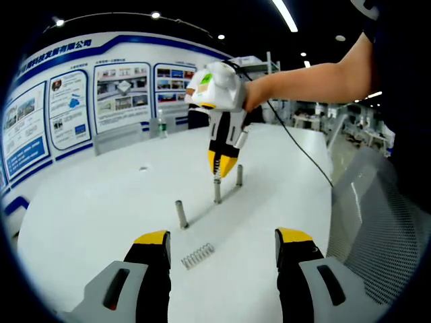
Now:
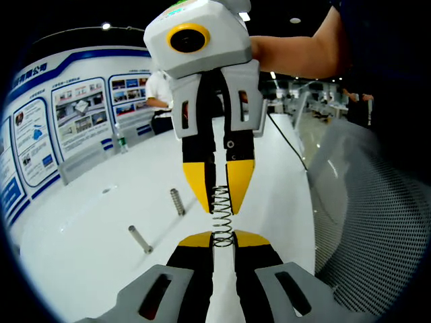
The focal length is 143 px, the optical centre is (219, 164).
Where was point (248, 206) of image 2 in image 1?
[278, 207]
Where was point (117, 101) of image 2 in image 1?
[160, 88]
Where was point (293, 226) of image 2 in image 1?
[311, 231]
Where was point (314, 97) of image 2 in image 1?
[350, 120]
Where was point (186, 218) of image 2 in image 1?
[221, 207]
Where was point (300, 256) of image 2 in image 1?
hidden
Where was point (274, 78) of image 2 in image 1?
hidden
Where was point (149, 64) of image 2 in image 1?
[195, 59]
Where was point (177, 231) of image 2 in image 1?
[213, 215]
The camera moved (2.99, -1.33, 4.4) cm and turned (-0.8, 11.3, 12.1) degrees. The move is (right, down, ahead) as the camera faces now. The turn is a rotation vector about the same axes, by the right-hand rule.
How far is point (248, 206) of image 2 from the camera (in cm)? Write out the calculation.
Same point in image 1: (278, 207)
Lens distortion: too large to triangulate
Depth: about 25.9 cm
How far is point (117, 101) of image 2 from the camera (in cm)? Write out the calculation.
Same point in image 1: (160, 88)
Lens distortion: too large to triangulate
Depth: about 170.6 cm
